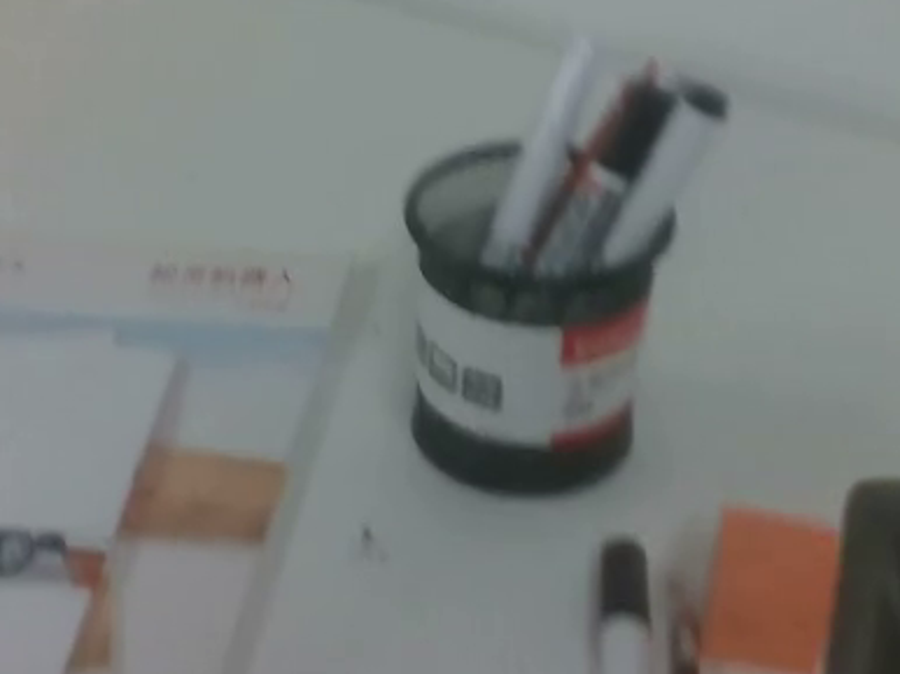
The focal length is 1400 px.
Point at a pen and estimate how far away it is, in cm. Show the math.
Pixel: (544, 152)
Endpoints: (497, 266), (590, 45)
Size in pixels = sqrt((590 - 497)^2 + (266 - 45)^2) = 240 px
Actual size: about 7.8 cm
Depth = focal length * actual size / size in pixels = 1400 * 7.8 / 240 = 45.5 cm
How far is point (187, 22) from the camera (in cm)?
84.2
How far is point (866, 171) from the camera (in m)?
0.700
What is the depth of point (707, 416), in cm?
54.5
